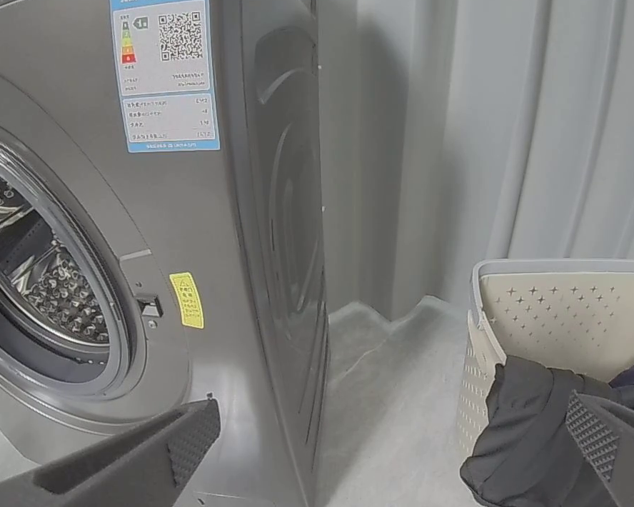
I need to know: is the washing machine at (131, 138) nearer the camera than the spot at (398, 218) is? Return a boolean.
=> true
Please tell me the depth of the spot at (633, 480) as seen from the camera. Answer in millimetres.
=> The spot at (633, 480) sits about 57 millimetres away.
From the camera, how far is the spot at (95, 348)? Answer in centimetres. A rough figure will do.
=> That's 48 centimetres.
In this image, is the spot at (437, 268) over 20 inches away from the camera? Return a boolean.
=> true
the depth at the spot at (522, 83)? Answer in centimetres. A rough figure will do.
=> Looks like 60 centimetres.
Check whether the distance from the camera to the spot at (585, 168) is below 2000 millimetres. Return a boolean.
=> true
